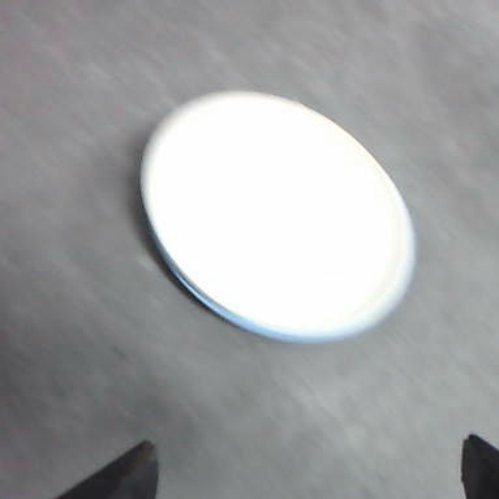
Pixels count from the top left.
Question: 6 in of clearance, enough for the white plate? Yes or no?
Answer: no

